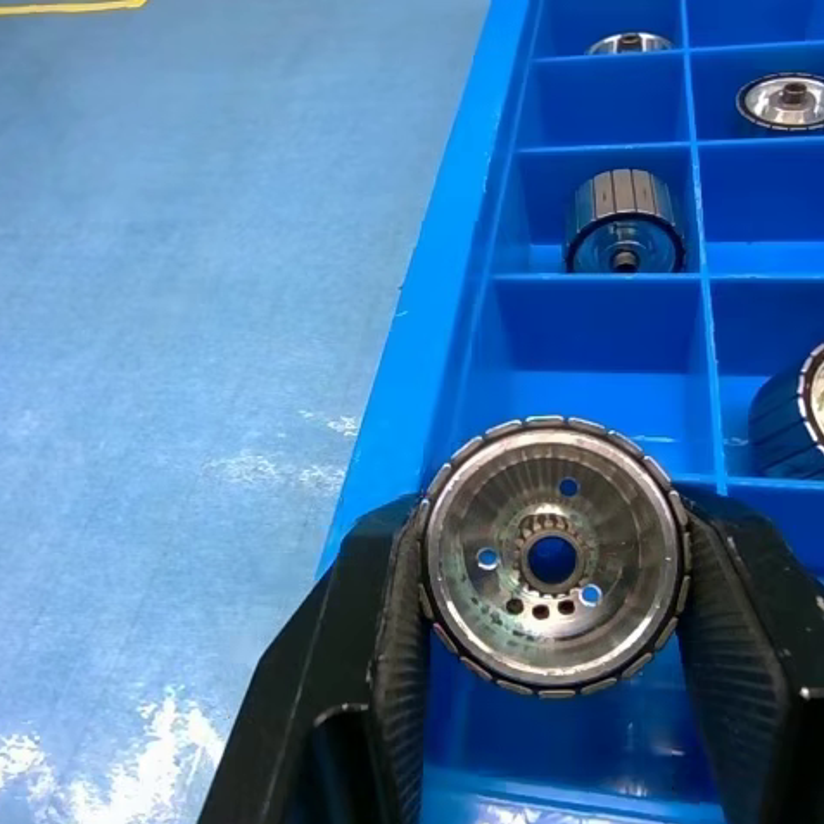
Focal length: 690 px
In the real world, how wide is the metal roller at <551, 557>?
1.4 in.
Guess how far the metal roller at <551, 557> is from the lens.
3.9 in.
